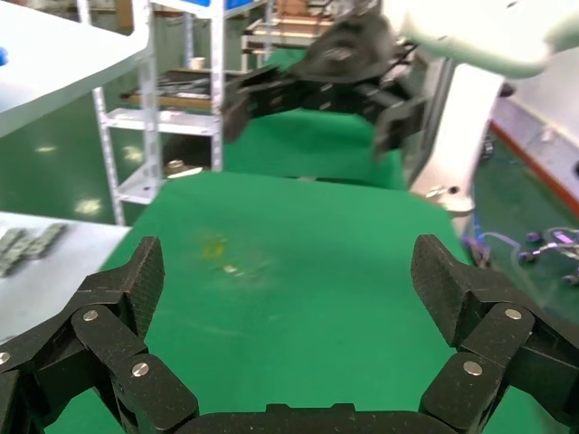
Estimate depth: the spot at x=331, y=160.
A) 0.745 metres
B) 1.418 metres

B

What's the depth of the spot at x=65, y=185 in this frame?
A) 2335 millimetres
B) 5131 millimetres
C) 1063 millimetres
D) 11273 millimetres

A

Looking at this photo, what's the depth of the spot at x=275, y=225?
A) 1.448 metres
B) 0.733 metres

B

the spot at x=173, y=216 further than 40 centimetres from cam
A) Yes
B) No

A

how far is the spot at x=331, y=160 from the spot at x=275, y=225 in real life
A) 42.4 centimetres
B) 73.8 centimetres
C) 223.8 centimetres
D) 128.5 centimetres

B

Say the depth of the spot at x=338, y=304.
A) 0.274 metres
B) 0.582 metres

B

